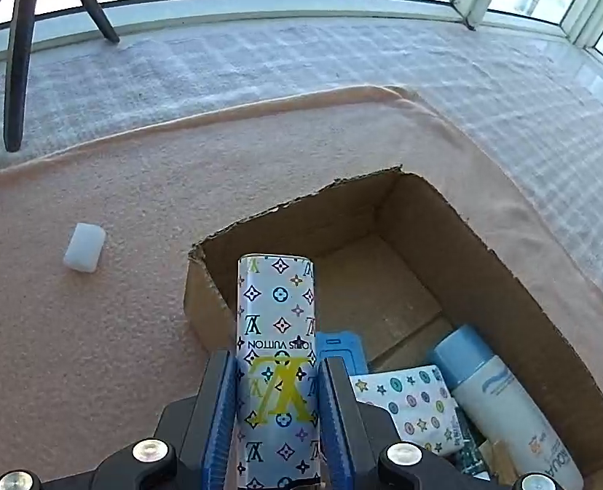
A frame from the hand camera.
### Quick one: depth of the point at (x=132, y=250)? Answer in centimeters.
27.3cm

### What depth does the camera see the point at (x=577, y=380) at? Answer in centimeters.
24.0cm

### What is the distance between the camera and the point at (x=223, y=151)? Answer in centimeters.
35.2cm

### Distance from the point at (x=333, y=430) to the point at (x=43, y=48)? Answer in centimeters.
47.5cm

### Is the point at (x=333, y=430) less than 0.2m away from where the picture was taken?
yes

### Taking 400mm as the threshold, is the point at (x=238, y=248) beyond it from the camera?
no

